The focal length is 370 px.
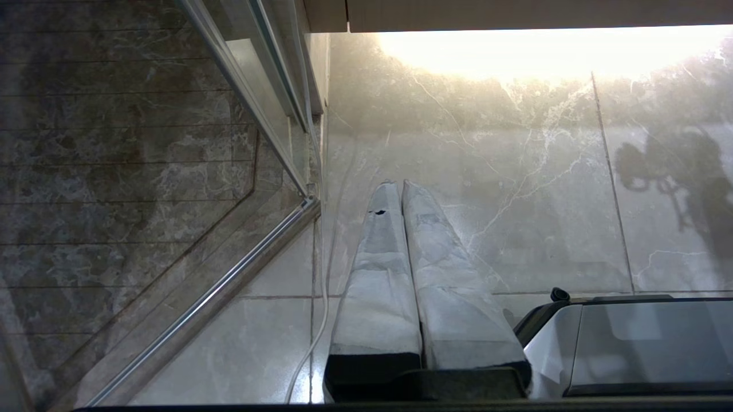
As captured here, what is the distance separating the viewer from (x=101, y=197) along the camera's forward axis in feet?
2.306

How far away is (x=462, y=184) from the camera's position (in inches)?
28.66

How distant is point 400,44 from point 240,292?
608 millimetres

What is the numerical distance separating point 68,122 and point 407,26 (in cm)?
69.3

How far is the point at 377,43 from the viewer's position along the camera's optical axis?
0.810m

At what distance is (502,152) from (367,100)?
293 mm

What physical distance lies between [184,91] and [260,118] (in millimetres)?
490

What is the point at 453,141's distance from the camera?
0.751 meters

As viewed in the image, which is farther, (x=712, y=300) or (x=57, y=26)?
(x=57, y=26)

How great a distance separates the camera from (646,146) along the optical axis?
2.432ft

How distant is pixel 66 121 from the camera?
748 millimetres

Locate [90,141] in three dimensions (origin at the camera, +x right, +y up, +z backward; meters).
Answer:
(-0.543, 0.148, -0.735)

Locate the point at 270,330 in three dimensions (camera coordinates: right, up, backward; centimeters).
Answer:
(-16.8, -20.1, -65.6)

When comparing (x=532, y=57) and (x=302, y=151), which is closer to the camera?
(x=302, y=151)

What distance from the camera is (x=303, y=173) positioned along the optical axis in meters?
0.692

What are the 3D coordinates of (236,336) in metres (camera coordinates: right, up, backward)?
(-0.227, -0.210, -0.654)

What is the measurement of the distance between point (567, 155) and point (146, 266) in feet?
2.701

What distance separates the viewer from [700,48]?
798 mm

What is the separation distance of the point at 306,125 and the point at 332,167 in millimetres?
98

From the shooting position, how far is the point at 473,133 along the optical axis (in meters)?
0.754

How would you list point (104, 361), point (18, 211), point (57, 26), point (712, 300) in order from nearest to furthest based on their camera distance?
point (712, 300) < point (104, 361) < point (18, 211) < point (57, 26)

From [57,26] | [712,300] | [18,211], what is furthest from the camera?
[57,26]

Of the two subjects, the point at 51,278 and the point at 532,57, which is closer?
the point at 51,278
